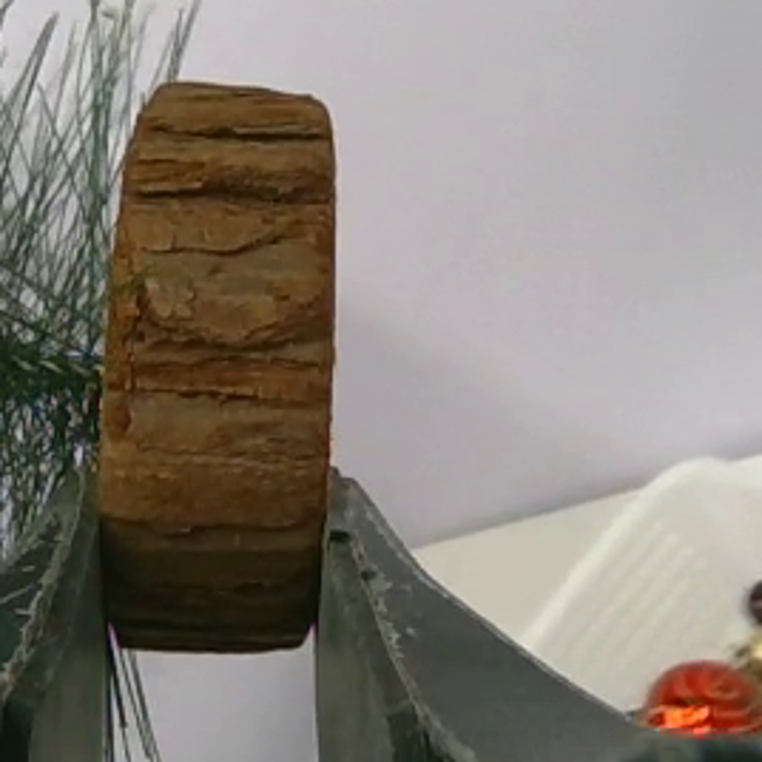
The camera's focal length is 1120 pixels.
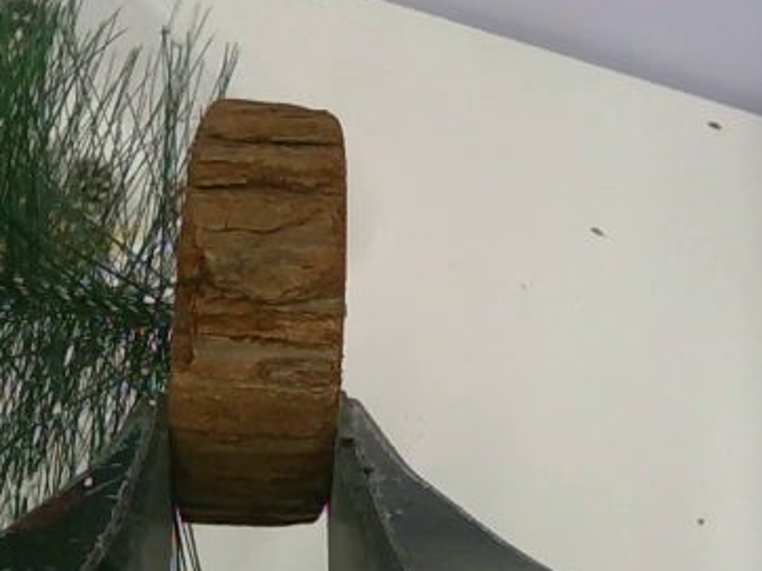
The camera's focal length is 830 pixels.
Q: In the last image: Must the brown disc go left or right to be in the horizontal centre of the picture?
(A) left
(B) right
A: (B)
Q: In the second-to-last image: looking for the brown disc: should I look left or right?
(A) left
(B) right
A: (A)
